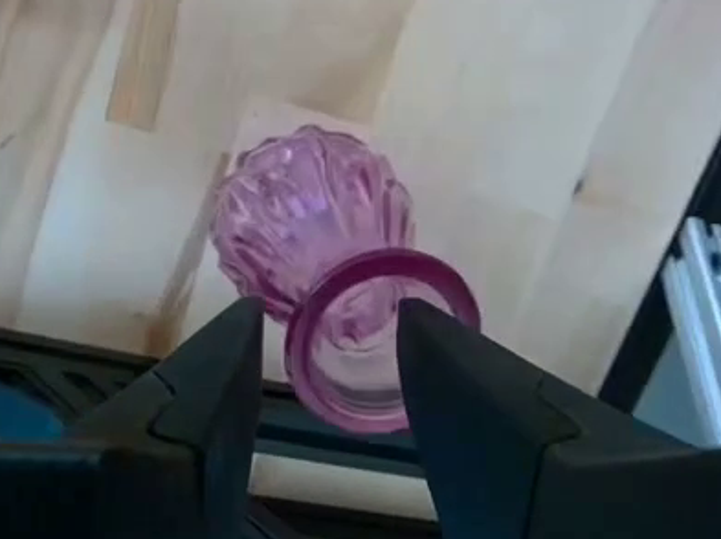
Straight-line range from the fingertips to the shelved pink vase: 34 mm.
